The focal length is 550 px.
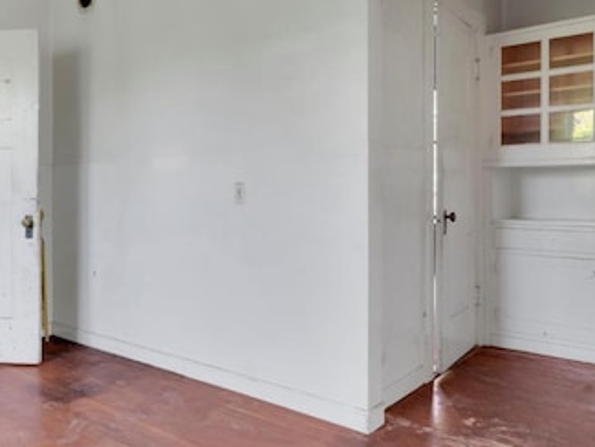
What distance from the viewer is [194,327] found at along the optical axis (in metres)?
3.30

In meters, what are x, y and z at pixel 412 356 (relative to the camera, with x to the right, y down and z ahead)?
(0.61, 0.73, 3.36)

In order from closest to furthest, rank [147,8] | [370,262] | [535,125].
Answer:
1. [370,262]
2. [147,8]
3. [535,125]

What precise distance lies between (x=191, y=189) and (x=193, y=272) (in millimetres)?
494

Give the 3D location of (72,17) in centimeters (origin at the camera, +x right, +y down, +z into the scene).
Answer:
(-167, -154, 378)

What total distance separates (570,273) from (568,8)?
73.2 inches

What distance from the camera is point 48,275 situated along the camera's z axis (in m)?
4.04

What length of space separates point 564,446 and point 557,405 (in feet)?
1.68

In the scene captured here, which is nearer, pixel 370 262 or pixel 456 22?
pixel 370 262

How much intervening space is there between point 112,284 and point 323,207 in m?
1.72

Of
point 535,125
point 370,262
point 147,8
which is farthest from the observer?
point 535,125

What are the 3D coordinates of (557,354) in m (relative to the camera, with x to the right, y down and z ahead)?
(1.68, 0.86, 4.21)

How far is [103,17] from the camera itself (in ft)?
11.8

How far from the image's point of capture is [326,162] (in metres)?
2.78

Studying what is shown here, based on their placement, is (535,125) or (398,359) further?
(535,125)

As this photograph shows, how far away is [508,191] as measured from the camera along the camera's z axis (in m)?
4.51

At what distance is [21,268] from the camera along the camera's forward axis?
337 centimetres

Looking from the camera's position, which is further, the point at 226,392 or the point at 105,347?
the point at 105,347

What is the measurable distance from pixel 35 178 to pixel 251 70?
1591 mm

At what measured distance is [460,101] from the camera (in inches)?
154

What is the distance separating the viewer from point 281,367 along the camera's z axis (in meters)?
2.99

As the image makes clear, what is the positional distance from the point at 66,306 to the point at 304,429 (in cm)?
217

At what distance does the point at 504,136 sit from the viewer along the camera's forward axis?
4257 millimetres
